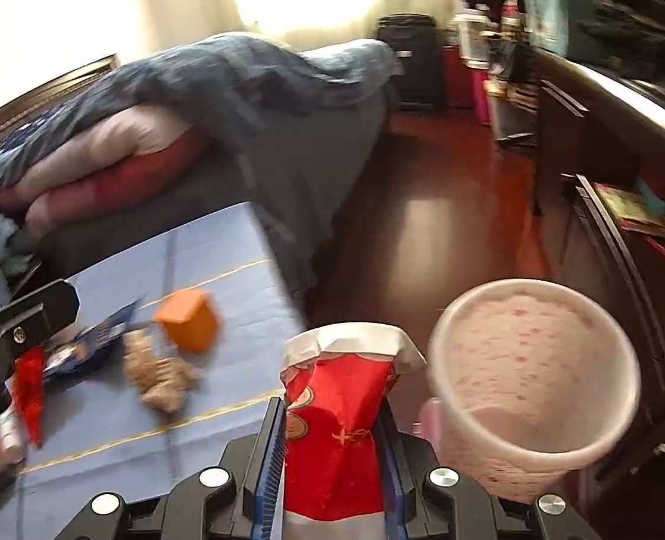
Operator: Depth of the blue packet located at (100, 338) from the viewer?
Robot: Roughly 294 millimetres from the viewpoint.
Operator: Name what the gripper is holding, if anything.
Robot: A red and white packet
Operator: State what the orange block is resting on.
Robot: The blue tablecloth
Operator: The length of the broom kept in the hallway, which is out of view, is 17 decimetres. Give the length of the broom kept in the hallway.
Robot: The broom kept in the hallway is 17 decimetres long.
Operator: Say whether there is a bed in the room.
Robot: Yes, there is.
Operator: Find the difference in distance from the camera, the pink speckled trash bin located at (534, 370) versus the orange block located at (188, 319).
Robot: Looks like 185 millimetres.
